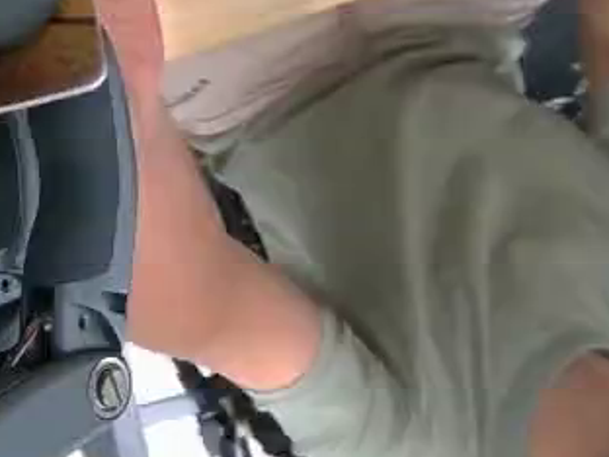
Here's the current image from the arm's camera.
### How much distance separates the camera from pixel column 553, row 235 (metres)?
approx. 0.731 metres

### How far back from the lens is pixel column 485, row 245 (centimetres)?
approx. 73.2 centimetres

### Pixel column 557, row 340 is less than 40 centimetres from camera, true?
nope

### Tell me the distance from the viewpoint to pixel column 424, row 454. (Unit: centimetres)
approx. 69.3 centimetres

